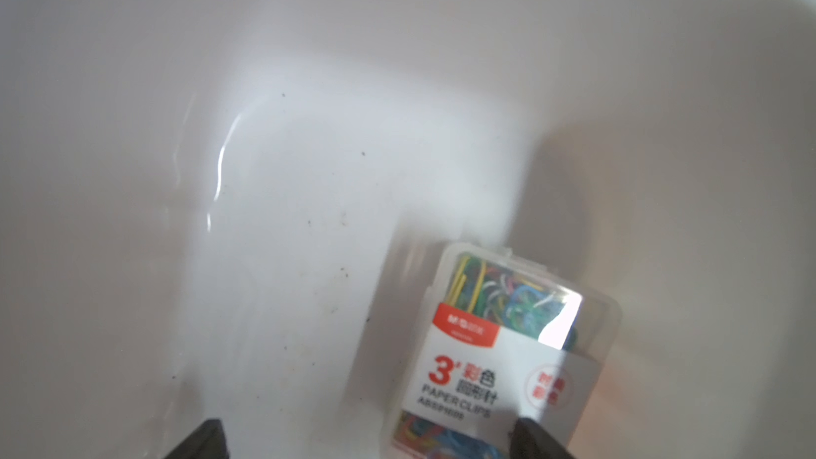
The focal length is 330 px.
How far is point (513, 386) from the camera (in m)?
0.091
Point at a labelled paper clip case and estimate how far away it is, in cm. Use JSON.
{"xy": [513, 336], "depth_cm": 8.9}
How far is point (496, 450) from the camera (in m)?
0.095
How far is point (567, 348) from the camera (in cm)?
8.9
